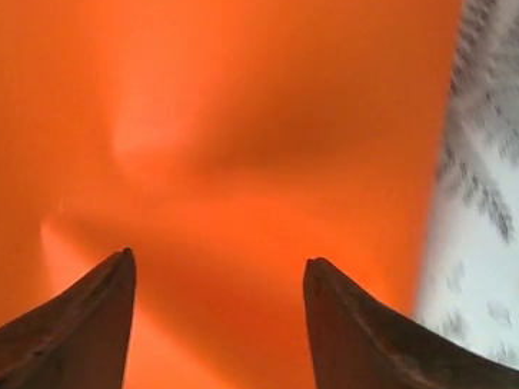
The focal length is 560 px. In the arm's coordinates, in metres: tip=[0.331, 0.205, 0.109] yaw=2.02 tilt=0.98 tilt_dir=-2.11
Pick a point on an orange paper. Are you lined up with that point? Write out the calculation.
Orange paper: at (179, 57)
Going straight down, the gripper lands at: (351, 230)
Gap right in the picture ≈ -0.042 m
Gap up in the picture ≈ 0.062 m
Picture right, in the arm's axes = (cos(yaw), sin(yaw)) = (cos(2.02), sin(2.02)) = (-0.434, 0.901)
Picture up, in the arm's axes = (-sin(yaw), cos(yaw)) = (-0.901, -0.434)
Move = gap right · picture right + gap up · picture up = -0.042 · (-0.434, 0.901) + 0.062 · (-0.901, -0.434) = (-0.038, -0.065) m
Target = tip + move = (0.331, 0.205) + (-0.038, -0.065) = (0.293, 0.140) m
Distance to move = √((-0.038)² + (-0.065)²) = 0.075 m
Lined up (within 0.02 m)? 0.075 ≥ 0.02, so no
